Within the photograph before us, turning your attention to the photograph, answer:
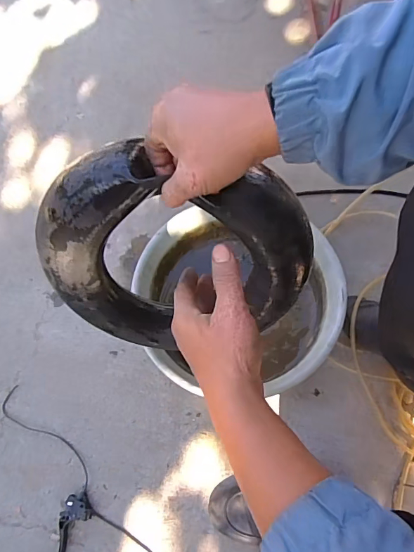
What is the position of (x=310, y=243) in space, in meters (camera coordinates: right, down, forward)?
(0.118, -0.026, 0.471)

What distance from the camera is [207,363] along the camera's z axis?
31.2 cm

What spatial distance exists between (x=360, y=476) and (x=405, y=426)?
0.433 feet

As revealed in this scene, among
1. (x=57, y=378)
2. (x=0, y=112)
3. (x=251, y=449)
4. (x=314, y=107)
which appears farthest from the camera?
(x=0, y=112)

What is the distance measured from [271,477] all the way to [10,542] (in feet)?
2.259

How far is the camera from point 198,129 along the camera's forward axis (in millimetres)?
346

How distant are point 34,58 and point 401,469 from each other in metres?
1.305

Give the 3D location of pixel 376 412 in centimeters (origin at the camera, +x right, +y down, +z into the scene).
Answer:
(32.8, 27.1, 71.6)

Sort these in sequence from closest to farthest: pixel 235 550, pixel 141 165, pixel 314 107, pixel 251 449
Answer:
pixel 251 449 < pixel 314 107 < pixel 141 165 < pixel 235 550

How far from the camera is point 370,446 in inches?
27.46

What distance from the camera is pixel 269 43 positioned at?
1169mm

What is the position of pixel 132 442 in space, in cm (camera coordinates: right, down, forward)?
(-14.6, 33.4, 72.4)

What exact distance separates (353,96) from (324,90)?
0.068 ft

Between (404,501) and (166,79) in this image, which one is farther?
(166,79)

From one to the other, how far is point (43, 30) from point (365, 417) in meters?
1.238

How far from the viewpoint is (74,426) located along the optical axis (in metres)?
0.746

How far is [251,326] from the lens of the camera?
0.316m

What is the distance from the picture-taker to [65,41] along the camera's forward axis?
1202 mm

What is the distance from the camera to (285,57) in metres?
1.152

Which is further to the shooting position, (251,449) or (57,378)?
(57,378)

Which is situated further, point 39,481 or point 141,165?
point 39,481

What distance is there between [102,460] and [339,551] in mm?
623

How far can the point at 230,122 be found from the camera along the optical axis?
1.112ft
